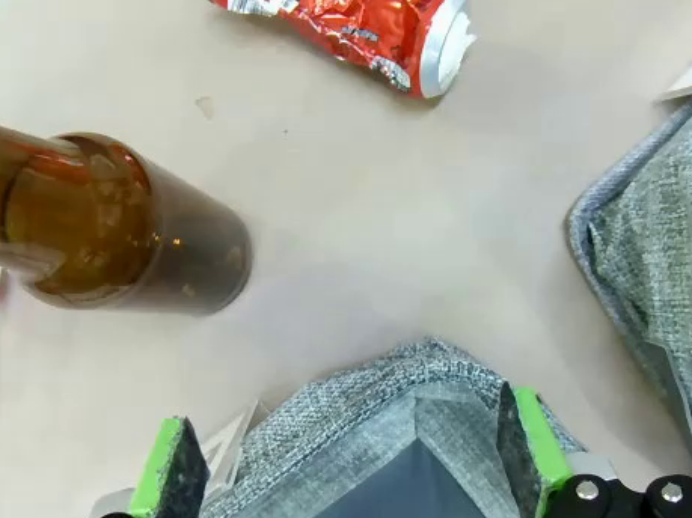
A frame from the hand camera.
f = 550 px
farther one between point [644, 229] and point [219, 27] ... Point [219, 27].
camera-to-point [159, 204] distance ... 6 inches.
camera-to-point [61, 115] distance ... 11 inches.
